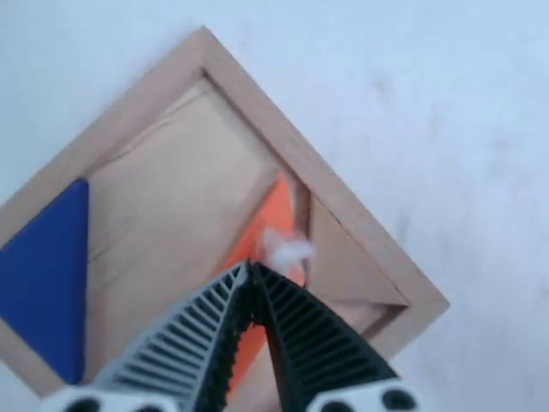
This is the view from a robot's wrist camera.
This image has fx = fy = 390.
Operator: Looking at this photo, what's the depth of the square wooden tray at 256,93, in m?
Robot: 0.131 meters
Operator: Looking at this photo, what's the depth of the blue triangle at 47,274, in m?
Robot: 0.126 meters
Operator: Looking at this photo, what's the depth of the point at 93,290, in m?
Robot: 0.131 meters
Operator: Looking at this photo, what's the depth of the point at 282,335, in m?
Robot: 0.095 meters
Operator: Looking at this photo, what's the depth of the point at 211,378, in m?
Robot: 0.084 meters
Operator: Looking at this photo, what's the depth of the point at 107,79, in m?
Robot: 0.132 meters
